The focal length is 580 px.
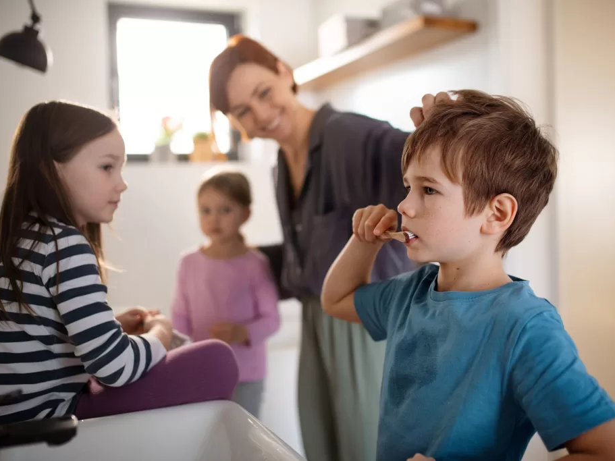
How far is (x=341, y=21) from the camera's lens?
211 centimetres

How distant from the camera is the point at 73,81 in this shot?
6.72 ft

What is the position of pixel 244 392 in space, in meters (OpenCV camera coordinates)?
(-0.16, 0.42, 1.50)

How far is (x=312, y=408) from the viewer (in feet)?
4.28

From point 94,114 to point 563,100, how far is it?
1.32 meters

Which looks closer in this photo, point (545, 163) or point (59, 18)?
point (545, 163)

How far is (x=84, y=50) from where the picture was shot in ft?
6.86

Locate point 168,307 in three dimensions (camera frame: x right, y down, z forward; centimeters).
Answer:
(-56, 31, 233)

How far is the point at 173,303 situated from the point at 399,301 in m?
0.99

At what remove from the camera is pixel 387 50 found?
79.5 inches

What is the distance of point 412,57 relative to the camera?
6.83 ft

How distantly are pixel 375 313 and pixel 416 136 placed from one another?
0.26 metres

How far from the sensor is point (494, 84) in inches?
67.4

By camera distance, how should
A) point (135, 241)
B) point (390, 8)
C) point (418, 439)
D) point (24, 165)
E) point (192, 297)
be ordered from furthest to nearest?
point (135, 241) > point (390, 8) > point (192, 297) > point (24, 165) > point (418, 439)

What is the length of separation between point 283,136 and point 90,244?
608 mm

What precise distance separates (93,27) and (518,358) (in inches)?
79.1

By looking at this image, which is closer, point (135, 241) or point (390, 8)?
point (390, 8)

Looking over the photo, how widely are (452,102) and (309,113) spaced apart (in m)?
0.59

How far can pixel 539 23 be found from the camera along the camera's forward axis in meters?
1.65

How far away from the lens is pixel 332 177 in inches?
45.3

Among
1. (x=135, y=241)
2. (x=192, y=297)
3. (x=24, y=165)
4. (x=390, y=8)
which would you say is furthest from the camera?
(x=135, y=241)

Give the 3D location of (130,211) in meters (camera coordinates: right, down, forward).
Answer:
(-0.70, -0.08, 2.32)

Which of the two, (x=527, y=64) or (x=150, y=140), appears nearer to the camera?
(x=527, y=64)
